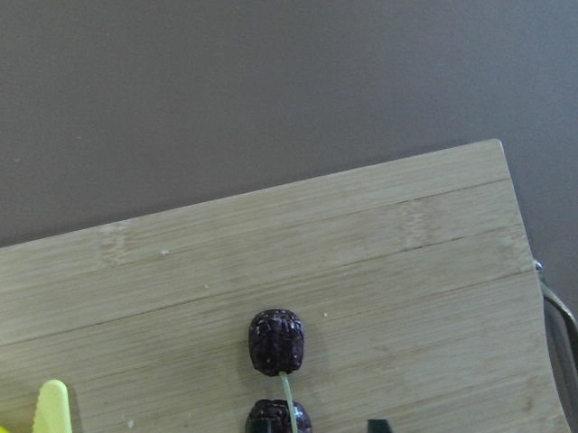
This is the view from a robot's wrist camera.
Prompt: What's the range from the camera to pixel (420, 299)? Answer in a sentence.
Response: Pixel (420, 299) sits 19.4 centimeters from the camera.

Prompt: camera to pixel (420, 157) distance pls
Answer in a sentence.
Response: The distance between the lens and pixel (420, 157) is 20.1 centimeters.

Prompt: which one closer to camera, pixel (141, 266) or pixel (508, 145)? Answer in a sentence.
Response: Of pixel (141, 266) and pixel (508, 145), the camera is closer to pixel (141, 266).

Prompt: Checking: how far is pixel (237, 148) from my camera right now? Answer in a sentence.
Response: Measured from the camera, pixel (237, 148) is 21.0 centimeters away.

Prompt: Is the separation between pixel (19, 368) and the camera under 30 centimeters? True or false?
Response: true

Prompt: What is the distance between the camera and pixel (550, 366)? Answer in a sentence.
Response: The depth of pixel (550, 366) is 19.8 centimeters.

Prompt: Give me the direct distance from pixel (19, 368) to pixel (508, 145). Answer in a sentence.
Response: Going straight from pixel (19, 368) to pixel (508, 145) covers 25.5 centimeters.

